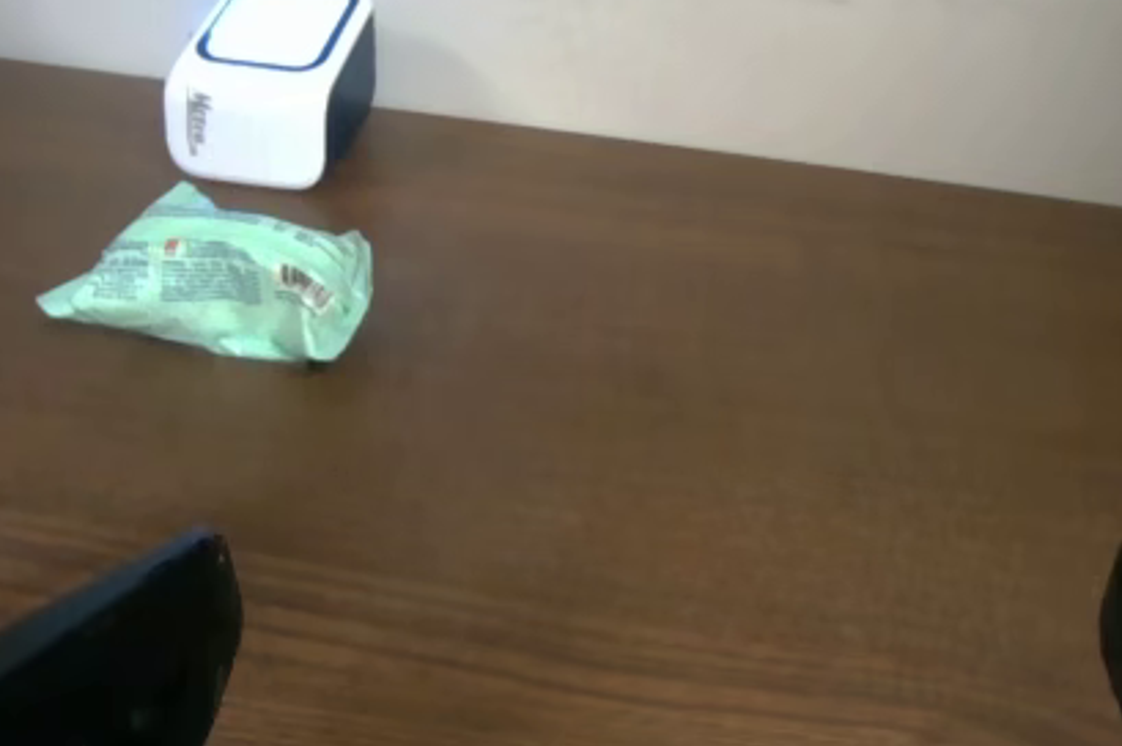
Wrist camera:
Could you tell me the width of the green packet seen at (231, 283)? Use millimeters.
around 55 mm
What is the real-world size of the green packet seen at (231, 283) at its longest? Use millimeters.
around 108 mm
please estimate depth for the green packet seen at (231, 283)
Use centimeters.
around 35.4 cm
